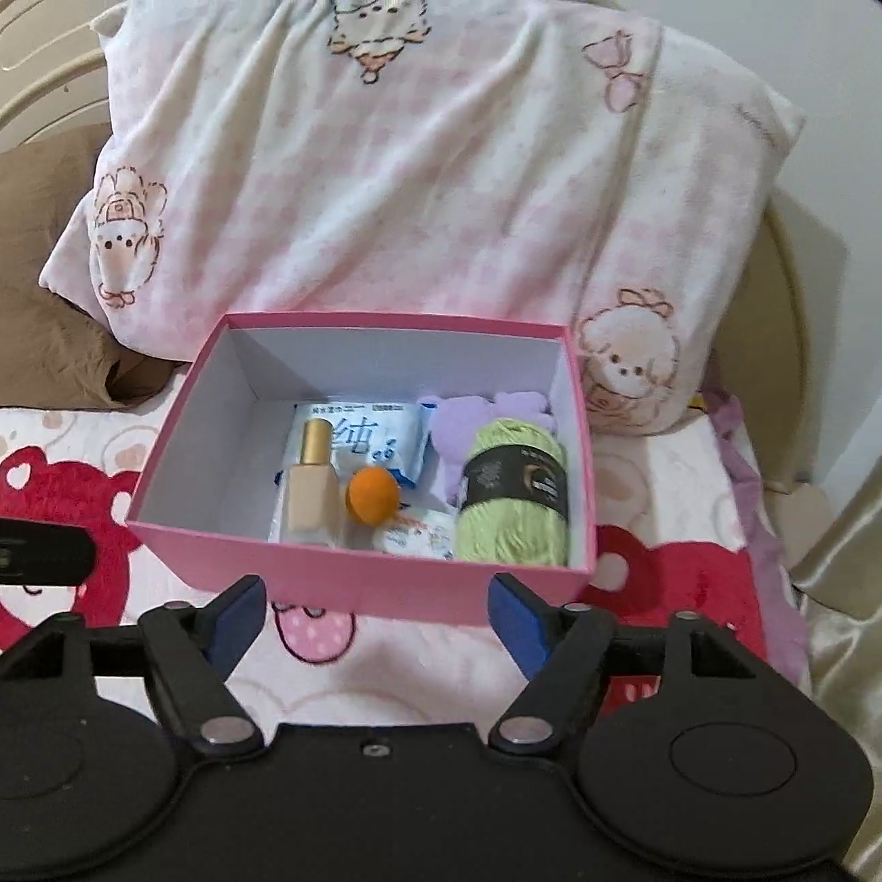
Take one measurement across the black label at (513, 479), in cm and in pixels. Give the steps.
True size: about 7.1 cm
Opposite edges: (463, 474), (566, 485)
Apparent size = sqrt((566 - 463)^2 + (485 - 474)^2) = 104 px
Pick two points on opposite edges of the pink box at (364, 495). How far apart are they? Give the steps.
True size: about 22.6 cm
Opposite edges: (354, 612), (382, 314)
Apparent size = sqrt((382 - 354)^2 + (612 - 314)^2) = 299 px
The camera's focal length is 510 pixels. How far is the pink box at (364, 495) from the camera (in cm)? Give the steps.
Distance from the camera = focal length * true size / apparent size = 510 * 22.6 / 299 = 38.5 cm
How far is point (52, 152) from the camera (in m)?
0.41
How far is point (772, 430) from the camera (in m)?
0.56
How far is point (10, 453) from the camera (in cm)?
47.2
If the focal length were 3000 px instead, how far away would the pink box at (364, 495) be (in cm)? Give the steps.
Distance from the camera = focal length * true size / apparent size = 3000 * 22.6 / 299 = 226.8 cm
